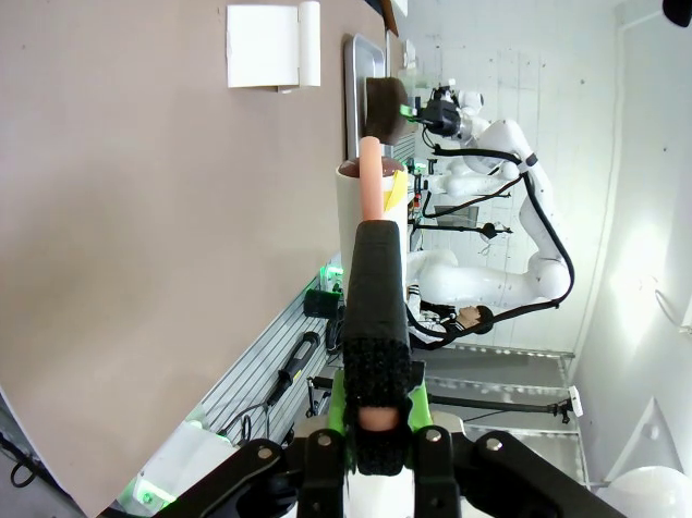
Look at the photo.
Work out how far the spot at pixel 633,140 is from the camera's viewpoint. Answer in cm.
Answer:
264.9 cm.
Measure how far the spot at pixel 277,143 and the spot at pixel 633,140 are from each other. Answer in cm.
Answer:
342.4 cm.
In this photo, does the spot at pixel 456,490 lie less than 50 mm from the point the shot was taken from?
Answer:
No.
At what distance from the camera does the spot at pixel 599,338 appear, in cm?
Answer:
318.9 cm.
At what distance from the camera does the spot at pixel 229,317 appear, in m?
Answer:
0.472 m.
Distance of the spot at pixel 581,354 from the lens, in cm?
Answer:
363.1 cm.
